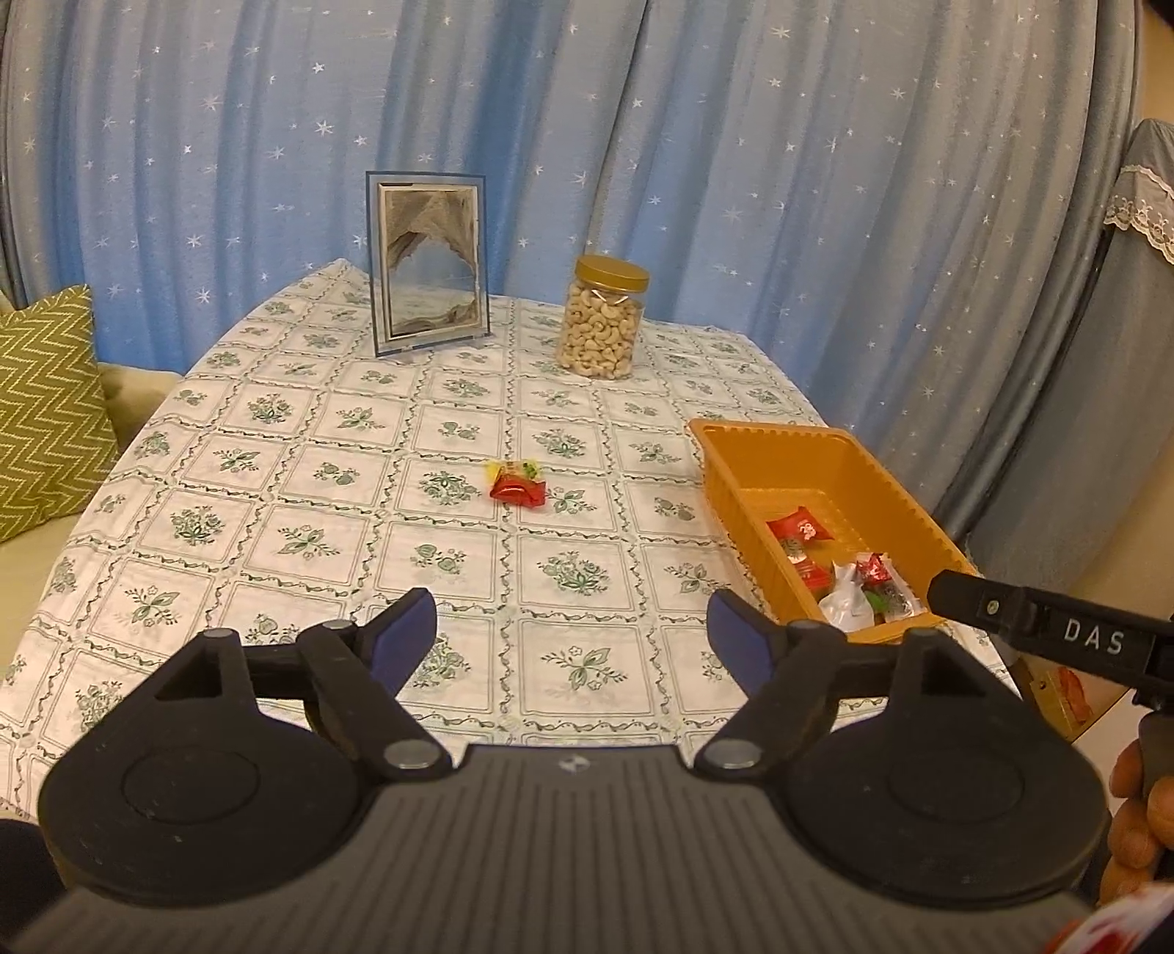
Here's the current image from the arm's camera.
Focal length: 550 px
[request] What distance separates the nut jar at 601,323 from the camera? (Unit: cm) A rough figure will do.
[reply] 65 cm
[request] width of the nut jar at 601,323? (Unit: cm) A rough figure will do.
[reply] 9 cm
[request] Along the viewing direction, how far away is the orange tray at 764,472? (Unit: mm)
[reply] 542 mm
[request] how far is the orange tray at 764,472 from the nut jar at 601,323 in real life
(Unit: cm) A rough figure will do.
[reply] 27 cm
